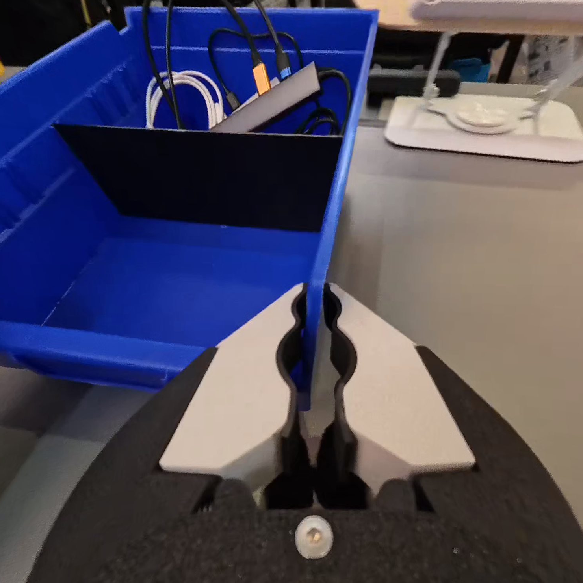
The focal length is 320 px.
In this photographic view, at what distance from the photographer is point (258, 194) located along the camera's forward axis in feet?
0.79

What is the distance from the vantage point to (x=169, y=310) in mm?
227

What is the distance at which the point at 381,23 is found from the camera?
0.30 meters

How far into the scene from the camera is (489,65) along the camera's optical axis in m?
1.69

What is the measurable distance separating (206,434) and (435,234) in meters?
0.27

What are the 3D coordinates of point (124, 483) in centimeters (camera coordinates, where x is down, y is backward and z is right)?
(3.7, -6.1, -3.2)

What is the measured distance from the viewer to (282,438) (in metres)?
0.07

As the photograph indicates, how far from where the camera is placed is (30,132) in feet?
0.75

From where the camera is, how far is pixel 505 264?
24.5 cm

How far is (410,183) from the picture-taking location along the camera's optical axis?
0.33m

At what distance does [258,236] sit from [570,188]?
1.025 ft

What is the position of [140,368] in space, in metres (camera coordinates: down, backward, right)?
(0.034, -0.140, -0.064)

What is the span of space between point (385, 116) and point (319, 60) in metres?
0.19

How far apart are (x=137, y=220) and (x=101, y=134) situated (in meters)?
0.07

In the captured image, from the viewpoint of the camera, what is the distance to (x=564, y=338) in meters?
0.20

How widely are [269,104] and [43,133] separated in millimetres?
153

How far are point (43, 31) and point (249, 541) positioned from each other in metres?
1.26

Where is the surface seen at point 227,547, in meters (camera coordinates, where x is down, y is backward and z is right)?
(0.039, -0.046, -0.009)
